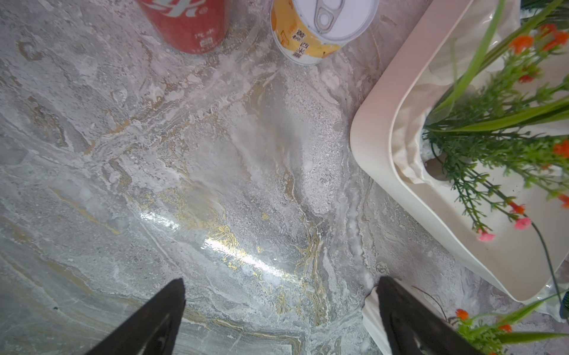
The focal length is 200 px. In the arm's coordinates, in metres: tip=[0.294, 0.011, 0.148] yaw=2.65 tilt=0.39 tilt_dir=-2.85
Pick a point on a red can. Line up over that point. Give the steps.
Red can: at (190, 24)
Spot straight below the gripper: (248, 198)
Error right in the image ≈ -0.039 m
Error up in the image ≈ 0.130 m
Image right, in the arm's axes = (cos(yaw), sin(yaw)) = (cos(2.65), sin(2.65)) = (-0.882, 0.472)
Image up, in the arm's axes = (-sin(yaw), cos(yaw)) = (-0.472, -0.882)
Move = error right × image right + error up × image up = -0.039 × (-0.882, 0.472) + 0.130 × (-0.472, -0.882) = (-0.027, -0.133) m
Goal = tip + move = (0.294, 0.011) + (-0.027, -0.133) = (0.267, -0.122) m
Length of the move = √((-0.027)² + (-0.133)²) = 0.136 m
Already lined up (within 0.02 m)? 0.136 ≥ 0.02, so no
